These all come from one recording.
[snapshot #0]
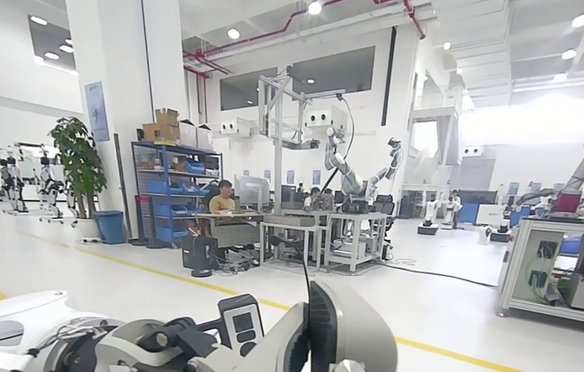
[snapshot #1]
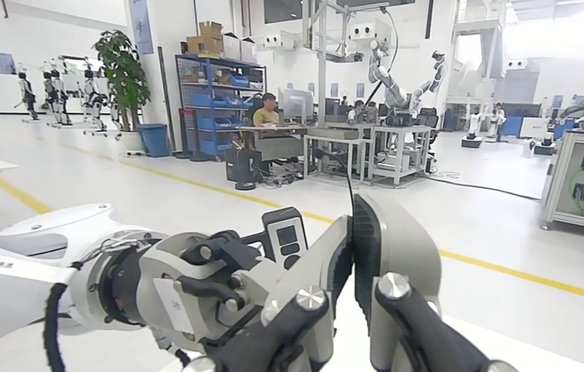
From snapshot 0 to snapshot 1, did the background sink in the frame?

no

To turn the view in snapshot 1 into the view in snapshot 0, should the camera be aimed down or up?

up

